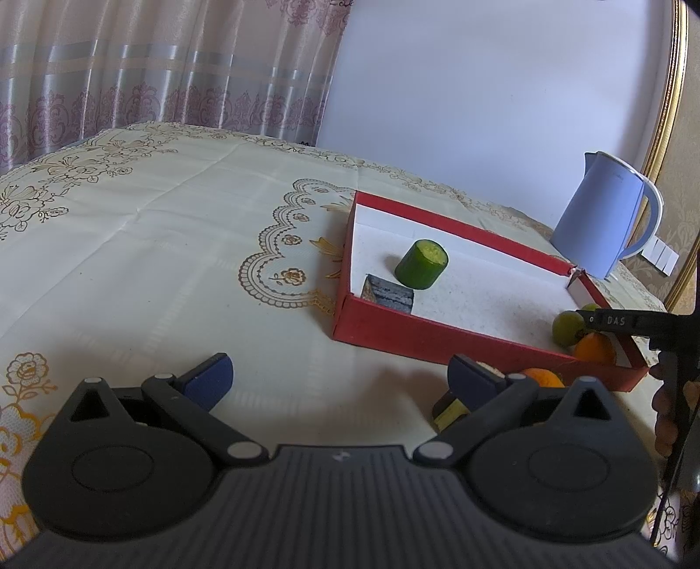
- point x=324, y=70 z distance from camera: 112.5 cm
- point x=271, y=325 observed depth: 18.9 cm
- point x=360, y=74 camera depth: 109.3 cm
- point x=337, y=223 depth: 33.8 cm
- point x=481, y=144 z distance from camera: 103.0 cm
